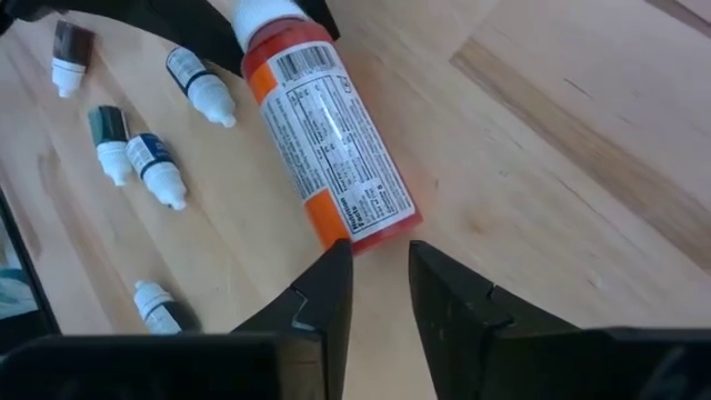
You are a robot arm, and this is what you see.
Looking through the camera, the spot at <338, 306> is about 6.9 cm away.
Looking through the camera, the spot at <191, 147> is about 16.8 cm away.
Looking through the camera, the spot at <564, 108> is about 9.8 cm away.
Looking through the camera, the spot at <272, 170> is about 14.6 cm away.
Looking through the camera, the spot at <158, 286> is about 18.2 cm away.
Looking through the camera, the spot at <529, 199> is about 10.3 cm away.
